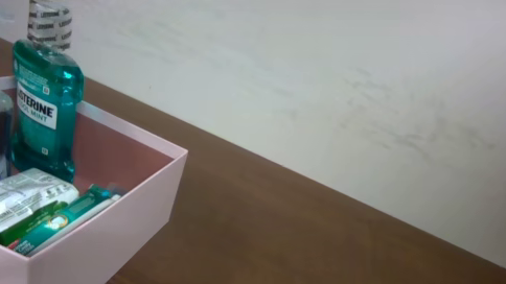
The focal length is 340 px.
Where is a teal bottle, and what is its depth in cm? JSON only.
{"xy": [48, 73], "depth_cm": 29.5}
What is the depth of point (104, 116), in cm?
34.8
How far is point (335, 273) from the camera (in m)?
0.41
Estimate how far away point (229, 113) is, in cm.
62.4
